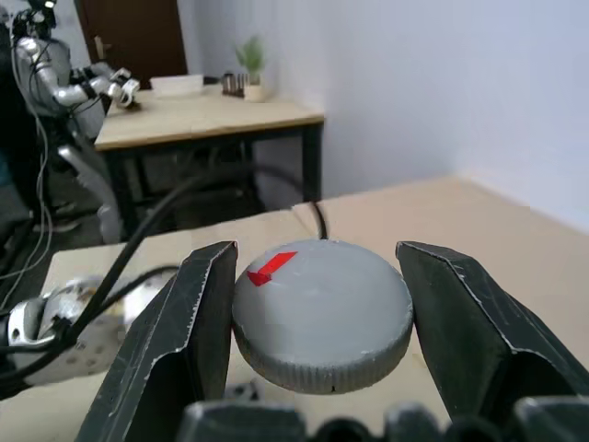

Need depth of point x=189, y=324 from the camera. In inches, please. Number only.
2.5
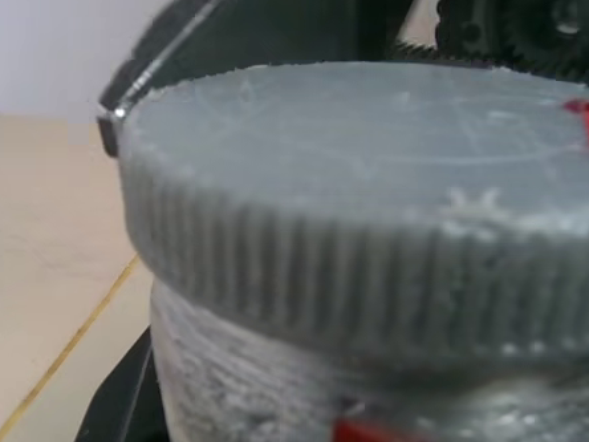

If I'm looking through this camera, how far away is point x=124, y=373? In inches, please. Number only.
2.7
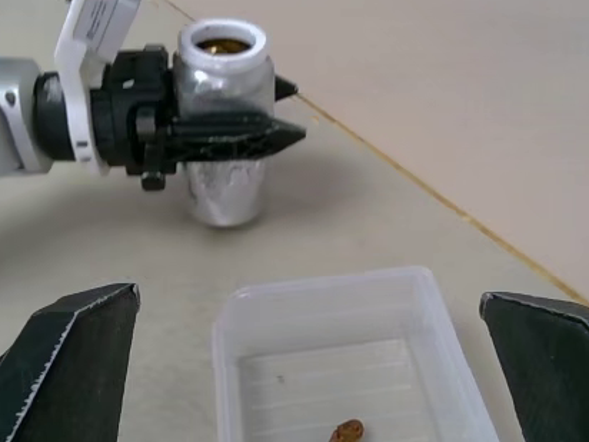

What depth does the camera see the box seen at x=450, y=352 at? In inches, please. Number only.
10.2
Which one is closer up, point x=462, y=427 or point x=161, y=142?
point x=462, y=427
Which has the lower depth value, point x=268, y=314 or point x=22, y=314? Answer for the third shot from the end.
point x=268, y=314
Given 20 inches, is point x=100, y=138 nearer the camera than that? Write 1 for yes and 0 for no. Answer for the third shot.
1
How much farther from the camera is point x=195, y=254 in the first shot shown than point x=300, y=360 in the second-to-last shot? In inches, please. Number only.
1.0
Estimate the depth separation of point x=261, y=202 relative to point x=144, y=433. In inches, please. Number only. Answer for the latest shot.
3.8
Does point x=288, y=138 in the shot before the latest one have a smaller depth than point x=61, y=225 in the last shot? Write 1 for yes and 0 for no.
1
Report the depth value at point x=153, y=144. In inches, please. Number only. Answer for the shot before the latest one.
2.6
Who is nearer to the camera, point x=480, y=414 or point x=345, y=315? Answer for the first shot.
point x=480, y=414
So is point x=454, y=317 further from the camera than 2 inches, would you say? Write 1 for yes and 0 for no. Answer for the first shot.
1
